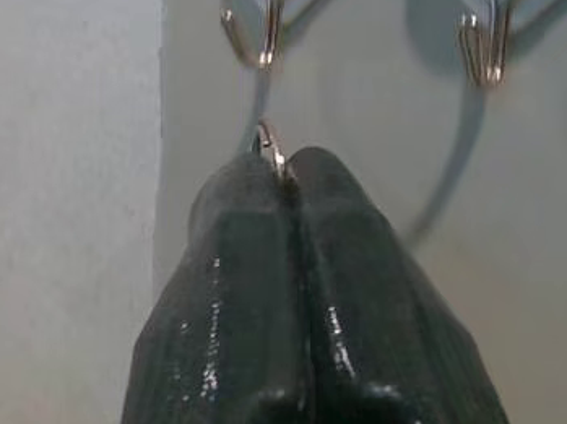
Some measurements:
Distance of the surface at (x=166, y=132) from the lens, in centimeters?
21 cm

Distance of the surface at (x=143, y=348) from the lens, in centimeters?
6 cm

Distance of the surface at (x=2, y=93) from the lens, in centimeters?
27 cm

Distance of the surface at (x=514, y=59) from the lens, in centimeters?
14 cm

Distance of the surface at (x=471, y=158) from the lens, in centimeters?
15 cm

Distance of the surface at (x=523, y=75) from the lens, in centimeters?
14 cm

